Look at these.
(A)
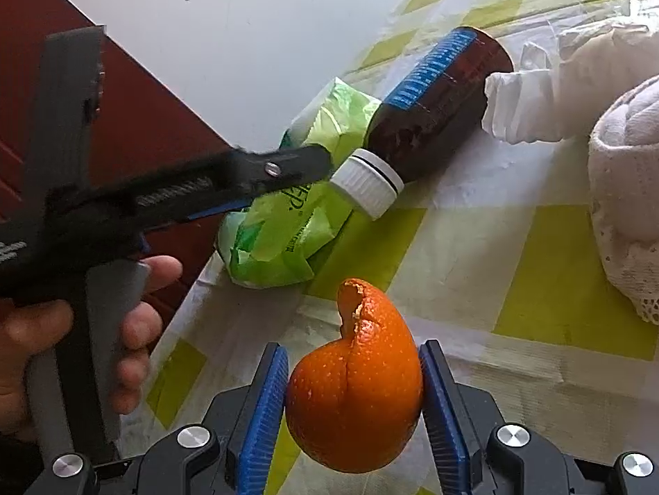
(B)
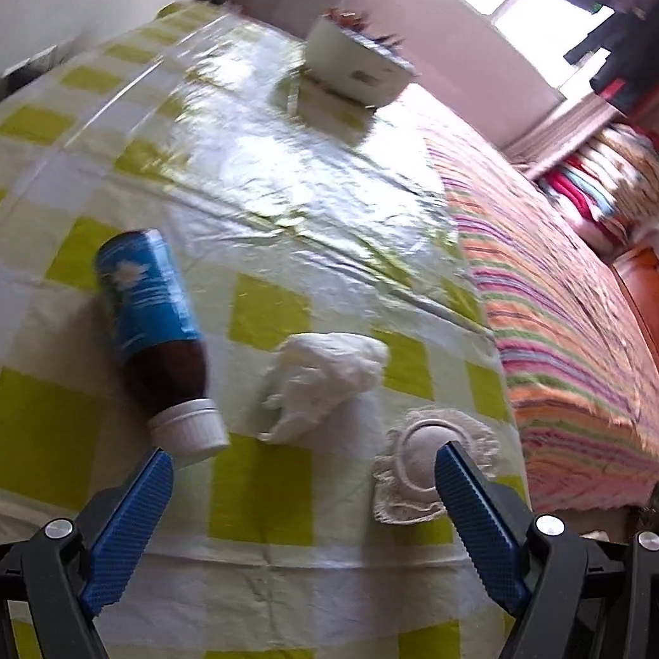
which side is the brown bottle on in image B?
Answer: Left.
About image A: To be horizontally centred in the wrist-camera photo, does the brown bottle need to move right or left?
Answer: Left.
